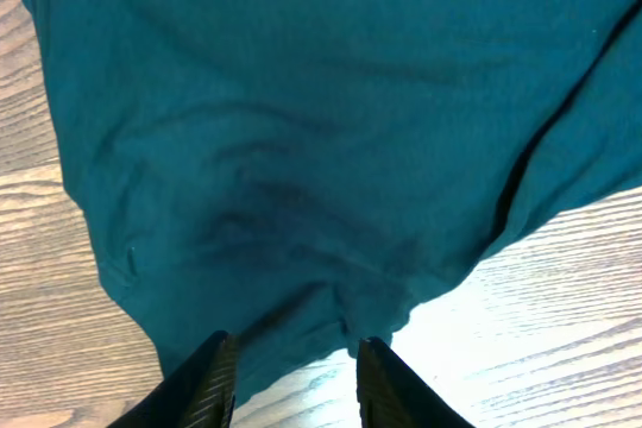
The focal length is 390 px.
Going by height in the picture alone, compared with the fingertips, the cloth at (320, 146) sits higher.
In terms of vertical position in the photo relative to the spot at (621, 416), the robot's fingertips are further up.
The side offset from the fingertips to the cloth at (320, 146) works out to 1.2 cm right.
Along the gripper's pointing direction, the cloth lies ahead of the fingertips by 13.5 cm.
